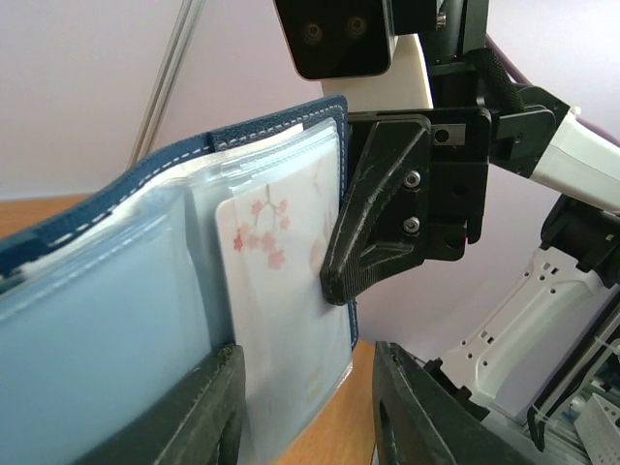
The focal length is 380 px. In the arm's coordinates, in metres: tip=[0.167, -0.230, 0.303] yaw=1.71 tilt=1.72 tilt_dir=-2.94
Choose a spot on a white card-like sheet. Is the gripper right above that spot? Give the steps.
White card-like sheet: pixel (274, 227)
Where the gripper would land: (280, 416)
Gap right in the picture ~ -0.021 m
Gap up in the picture ~ 0.006 m
Picture right, in the arm's axes = (cos(yaw), sin(yaw)) = (cos(1.71), sin(1.71)) = (-0.139, 0.990)
Picture up, in the arm's axes = (-sin(yaw), cos(yaw)) = (-0.990, -0.139)
Move = gap right * picture right + gap up * picture up = -0.021 * (-0.139, 0.990) + 0.006 * (-0.990, -0.139) = (-0.003, -0.022) m
Target = tip + move = (0.167, -0.230) + (-0.003, -0.022) = (0.164, -0.252) m
Length of the move = sqrt((-0.003)**2 + (-0.022)**2) = 0.022 m
Lined up (within 0.02 m)? 0.022 >= 0.02, so no
